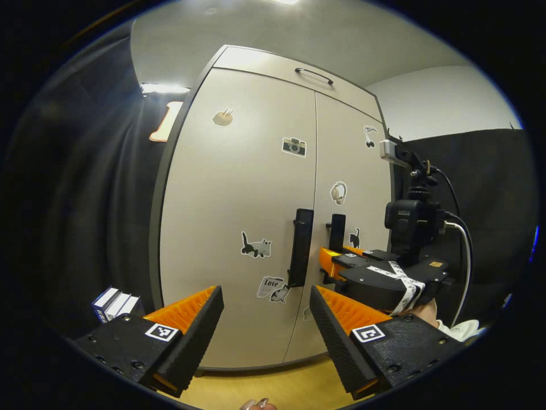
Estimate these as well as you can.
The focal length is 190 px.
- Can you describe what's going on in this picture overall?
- A wide fisheye view shows a tall, pale two-door cabinet decorated with stickers, with dark curtain-like fabric on either side. Black gripper jaws with orange inner parts reach in from the bottom, and another similar black and orange device with cables is on the right, near the cabinet's handles.
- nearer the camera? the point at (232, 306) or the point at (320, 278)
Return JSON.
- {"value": "point at (232, 306)"}
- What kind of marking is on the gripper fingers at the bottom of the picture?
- Each one has a square black-and-white tag that looks like a coded marker.
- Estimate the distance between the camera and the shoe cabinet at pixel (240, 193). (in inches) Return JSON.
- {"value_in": 11.0}
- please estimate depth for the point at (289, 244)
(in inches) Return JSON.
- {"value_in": 11.9}
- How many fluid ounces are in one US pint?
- 16 US fluid ounces
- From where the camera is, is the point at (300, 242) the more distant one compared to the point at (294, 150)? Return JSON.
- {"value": false}
